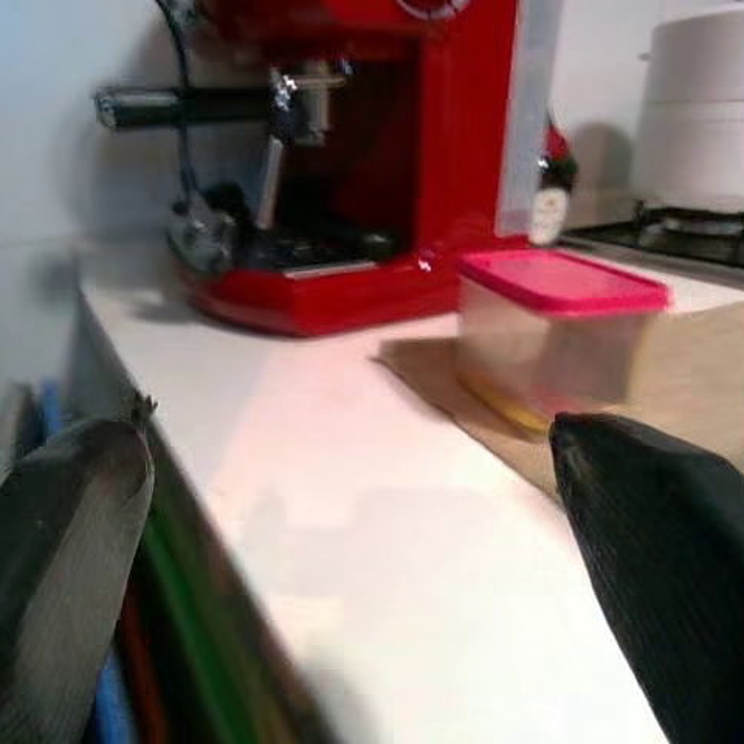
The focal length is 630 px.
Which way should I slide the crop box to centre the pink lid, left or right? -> Right
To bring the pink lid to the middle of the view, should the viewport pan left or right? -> Right
